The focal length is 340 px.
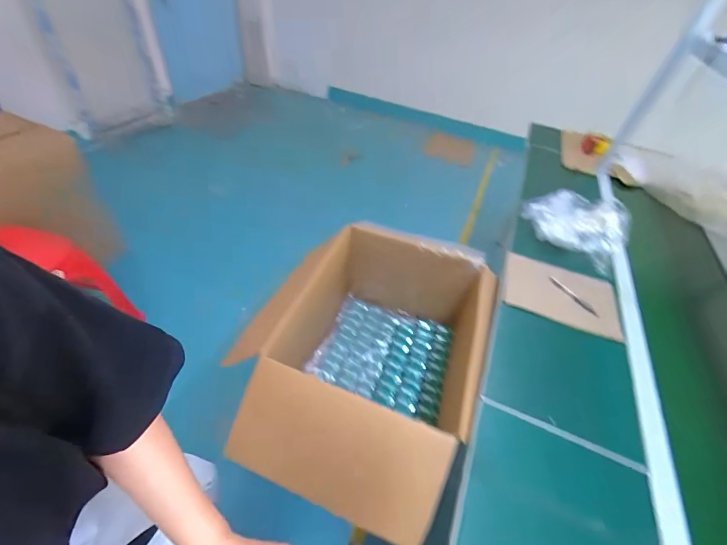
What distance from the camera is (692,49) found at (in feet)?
3.582

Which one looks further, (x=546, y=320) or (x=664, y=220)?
(x=664, y=220)

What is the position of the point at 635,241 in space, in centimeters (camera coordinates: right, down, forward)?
(105.8, -12.2, 130.6)

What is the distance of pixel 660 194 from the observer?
1200mm

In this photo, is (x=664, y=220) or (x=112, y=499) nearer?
(x=112, y=499)

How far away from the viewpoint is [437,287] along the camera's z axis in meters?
1.041

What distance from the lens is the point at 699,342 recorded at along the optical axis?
1.235m

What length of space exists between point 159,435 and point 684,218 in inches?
63.62

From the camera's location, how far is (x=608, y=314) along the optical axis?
0.812 m

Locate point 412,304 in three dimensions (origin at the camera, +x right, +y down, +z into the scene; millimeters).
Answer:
(164, 106, 1119)

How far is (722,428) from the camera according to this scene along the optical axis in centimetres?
114.2

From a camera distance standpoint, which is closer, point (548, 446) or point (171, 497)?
point (171, 497)

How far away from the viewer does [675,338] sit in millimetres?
1284

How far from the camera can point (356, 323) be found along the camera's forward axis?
108.6 centimetres

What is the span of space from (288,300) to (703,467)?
1545mm

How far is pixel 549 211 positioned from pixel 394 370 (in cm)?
66.4

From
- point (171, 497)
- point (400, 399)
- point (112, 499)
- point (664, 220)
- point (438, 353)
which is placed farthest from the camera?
point (664, 220)

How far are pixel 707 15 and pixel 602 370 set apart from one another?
1117 millimetres

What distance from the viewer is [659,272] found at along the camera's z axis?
1.292 m

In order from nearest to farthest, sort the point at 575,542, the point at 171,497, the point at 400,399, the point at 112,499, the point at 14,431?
the point at 14,431 → the point at 171,497 → the point at 112,499 → the point at 575,542 → the point at 400,399

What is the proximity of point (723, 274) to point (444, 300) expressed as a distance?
3.277 ft

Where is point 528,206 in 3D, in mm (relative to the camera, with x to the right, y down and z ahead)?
(522, -207, 1059)

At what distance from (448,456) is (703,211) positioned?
4.235 feet
